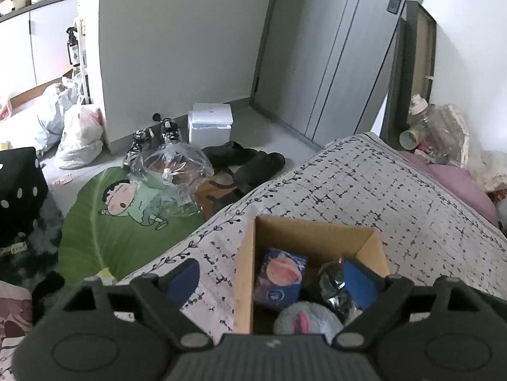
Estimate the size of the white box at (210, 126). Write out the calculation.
Physical size: about 20.3 cm
Edges: (187, 125), (231, 127)
Apparent size = sqrt((231 - 187)^2 + (127 - 125)^2) = 44 px
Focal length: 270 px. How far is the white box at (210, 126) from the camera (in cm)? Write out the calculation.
Depth = focal length * physical size / apparent size = 270 * 20.3 / 44 = 124.6 cm
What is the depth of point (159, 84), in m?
1.082
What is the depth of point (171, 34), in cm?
94.6
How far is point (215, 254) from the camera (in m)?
0.346
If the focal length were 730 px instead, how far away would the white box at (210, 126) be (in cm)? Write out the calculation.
Depth = focal length * physical size / apparent size = 730 * 20.3 / 44 = 336.8 cm
